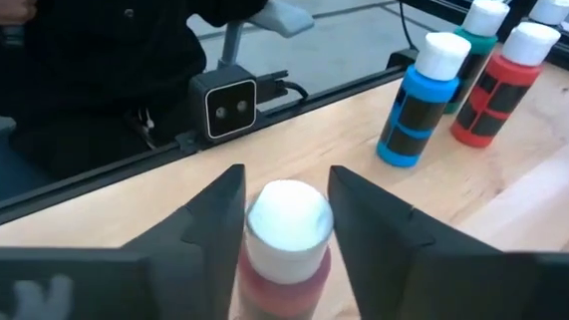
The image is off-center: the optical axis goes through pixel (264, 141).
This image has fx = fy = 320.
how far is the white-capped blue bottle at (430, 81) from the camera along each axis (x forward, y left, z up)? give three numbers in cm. 21.0, -11.1, 4.0
